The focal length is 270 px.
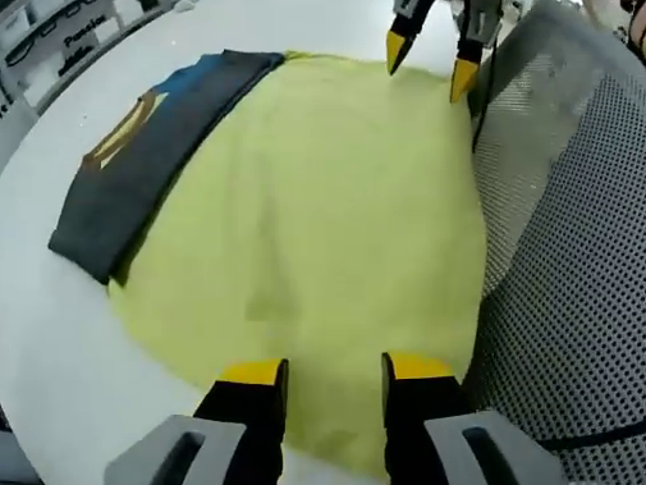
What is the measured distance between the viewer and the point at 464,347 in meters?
0.131

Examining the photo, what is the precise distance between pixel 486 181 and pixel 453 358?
0.454ft

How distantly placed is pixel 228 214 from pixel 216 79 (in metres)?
0.209

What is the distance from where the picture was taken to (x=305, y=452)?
11.2 cm

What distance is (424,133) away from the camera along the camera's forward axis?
207 mm

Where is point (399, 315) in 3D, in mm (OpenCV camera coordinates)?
(43, 41, 144)

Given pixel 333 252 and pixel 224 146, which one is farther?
pixel 224 146

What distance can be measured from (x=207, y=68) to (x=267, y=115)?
17.0 cm

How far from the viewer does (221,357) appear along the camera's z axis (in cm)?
13.8

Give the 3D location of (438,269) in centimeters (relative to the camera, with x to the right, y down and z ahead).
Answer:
(6.9, 1.7, 15.4)

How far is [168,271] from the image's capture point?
0.164 meters

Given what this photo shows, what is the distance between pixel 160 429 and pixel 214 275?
0.385 ft

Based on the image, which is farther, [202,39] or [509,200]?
[202,39]

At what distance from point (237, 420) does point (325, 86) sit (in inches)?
11.10

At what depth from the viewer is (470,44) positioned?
0.559 ft

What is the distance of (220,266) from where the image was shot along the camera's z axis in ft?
0.539

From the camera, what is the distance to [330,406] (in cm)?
12.4

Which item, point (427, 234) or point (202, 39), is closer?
point (427, 234)

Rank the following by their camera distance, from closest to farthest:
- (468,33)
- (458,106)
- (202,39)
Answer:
1. (468,33)
2. (458,106)
3. (202,39)

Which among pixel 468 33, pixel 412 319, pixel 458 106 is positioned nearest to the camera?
pixel 412 319

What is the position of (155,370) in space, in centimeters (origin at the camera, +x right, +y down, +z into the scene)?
(-10.8, 8.2, 13.6)

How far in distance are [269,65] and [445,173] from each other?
0.242 m

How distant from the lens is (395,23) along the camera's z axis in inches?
7.80
